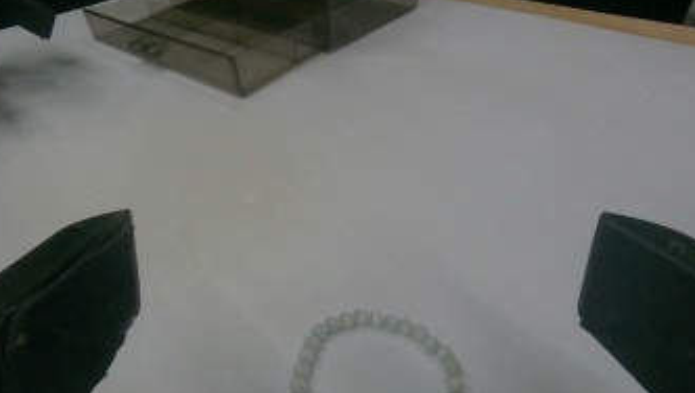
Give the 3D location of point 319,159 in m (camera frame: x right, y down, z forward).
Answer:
(-0.017, -0.021, 0.263)

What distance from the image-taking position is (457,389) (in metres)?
0.16

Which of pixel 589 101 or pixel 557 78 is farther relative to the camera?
pixel 557 78

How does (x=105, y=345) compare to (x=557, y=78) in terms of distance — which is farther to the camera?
(x=557, y=78)

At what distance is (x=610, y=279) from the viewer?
89mm

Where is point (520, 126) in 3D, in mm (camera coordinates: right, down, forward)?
(103, -42, 282)

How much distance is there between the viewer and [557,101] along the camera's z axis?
30.3cm

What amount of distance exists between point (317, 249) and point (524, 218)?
9.9 cm

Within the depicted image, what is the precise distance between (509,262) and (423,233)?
3.9 cm

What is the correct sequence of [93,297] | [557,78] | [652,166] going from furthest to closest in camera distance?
1. [557,78]
2. [652,166]
3. [93,297]

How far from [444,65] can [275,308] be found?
24.2cm

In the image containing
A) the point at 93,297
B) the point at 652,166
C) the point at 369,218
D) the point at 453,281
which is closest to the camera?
the point at 93,297

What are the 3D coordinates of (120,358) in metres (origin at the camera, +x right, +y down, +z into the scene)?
(-0.088, 0.063, 0.167)

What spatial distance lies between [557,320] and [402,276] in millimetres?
60

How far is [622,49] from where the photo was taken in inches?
14.13

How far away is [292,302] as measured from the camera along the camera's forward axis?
0.19m

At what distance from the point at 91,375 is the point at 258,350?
0.341 feet

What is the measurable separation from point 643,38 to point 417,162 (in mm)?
242

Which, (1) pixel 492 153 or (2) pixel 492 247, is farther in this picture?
(1) pixel 492 153

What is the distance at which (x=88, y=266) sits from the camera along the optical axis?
6.9 cm

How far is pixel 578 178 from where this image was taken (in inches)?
9.54

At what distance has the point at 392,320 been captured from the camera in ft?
0.58

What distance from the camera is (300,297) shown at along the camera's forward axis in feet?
0.62
